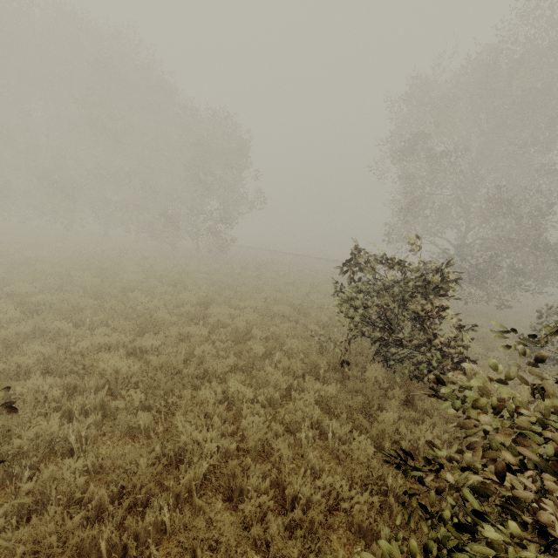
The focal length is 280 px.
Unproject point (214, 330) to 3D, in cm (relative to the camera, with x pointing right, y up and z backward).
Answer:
(-201, -161, -865)

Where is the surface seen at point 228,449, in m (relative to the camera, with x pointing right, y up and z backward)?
(-0.74, -2.53, -4.14)

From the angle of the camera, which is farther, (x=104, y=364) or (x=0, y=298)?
(x=0, y=298)

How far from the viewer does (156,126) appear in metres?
23.1

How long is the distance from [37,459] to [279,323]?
7003 millimetres

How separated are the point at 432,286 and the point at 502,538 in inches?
213

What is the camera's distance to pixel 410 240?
20.7ft

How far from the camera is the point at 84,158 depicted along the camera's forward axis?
81.2 feet

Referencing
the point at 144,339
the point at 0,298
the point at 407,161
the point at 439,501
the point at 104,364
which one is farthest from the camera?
the point at 407,161

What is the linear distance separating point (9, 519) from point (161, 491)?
1.37 m

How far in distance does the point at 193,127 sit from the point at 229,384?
21.8 meters

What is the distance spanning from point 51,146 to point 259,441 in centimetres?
2909

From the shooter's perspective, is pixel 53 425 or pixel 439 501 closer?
pixel 53 425

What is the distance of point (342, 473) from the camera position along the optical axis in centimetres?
395

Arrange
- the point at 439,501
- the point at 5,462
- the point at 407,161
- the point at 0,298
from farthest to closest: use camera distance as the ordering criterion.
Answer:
the point at 407,161, the point at 0,298, the point at 439,501, the point at 5,462

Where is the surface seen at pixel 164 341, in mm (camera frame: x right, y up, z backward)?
(-2930, -1593, -7129)

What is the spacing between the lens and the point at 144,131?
2039cm

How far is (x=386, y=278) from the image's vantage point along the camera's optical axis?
6.19m

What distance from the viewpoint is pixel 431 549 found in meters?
1.90

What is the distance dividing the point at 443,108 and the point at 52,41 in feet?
91.6

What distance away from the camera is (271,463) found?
4.07 m

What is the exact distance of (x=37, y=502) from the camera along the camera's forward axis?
120 inches

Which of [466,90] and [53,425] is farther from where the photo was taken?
[466,90]
